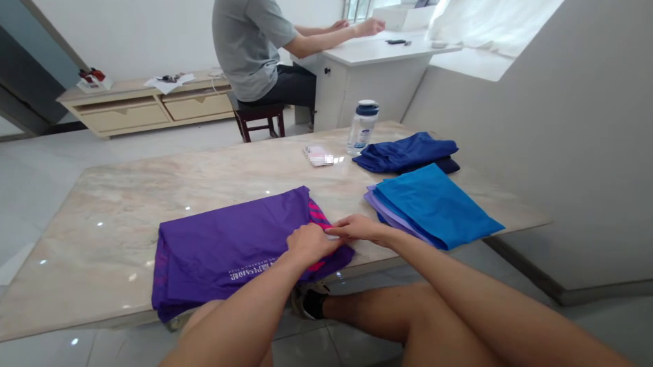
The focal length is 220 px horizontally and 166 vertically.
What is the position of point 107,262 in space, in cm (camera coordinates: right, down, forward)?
(-52.5, 25.4, 40.6)

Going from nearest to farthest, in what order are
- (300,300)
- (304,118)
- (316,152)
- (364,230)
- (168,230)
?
(364,230)
(168,230)
(300,300)
(316,152)
(304,118)

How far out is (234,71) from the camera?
1029 millimetres

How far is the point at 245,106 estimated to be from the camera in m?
1.199

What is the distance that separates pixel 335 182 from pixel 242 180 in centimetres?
30.5

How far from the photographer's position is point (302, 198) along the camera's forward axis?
0.595m

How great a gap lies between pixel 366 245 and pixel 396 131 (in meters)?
0.773

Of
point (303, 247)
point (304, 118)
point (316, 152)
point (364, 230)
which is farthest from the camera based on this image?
point (304, 118)

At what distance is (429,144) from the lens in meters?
0.775

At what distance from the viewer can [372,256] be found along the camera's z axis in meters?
0.509

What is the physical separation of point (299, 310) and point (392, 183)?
590mm

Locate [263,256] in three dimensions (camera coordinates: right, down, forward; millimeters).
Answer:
(-147, 230, 477)

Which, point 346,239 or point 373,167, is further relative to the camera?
point 373,167

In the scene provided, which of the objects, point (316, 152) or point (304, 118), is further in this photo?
point (304, 118)

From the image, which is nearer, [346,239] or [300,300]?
[346,239]

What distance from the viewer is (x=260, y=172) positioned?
0.726 m

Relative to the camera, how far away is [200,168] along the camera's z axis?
71.9 centimetres

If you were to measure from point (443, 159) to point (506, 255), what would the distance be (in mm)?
659

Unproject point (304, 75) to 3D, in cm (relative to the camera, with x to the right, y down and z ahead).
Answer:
(-13.5, -79.7, 127.0)

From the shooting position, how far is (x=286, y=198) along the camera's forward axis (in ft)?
2.005

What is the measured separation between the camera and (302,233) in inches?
17.02

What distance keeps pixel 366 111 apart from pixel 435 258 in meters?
0.548

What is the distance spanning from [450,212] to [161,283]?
0.671m
